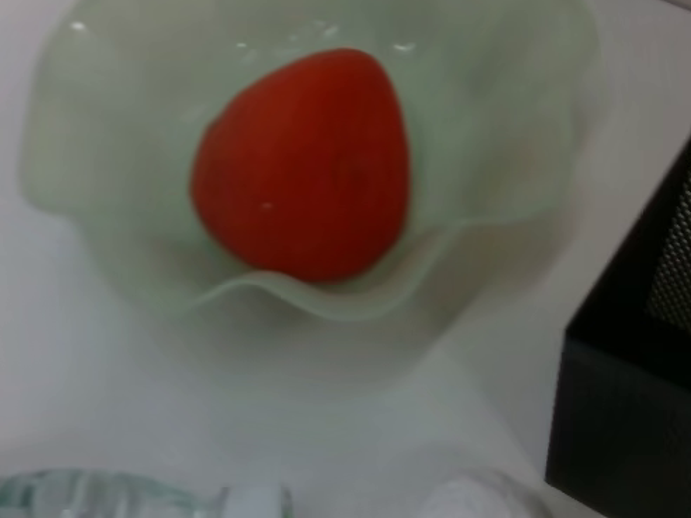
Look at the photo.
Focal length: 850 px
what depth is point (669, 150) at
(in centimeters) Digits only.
34.3
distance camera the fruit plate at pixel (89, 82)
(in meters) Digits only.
0.359
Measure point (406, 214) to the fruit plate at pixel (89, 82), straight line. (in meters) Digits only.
0.147
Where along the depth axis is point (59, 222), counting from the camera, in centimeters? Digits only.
37.1
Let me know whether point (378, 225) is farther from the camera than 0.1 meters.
Yes.
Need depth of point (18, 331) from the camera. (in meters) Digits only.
0.344
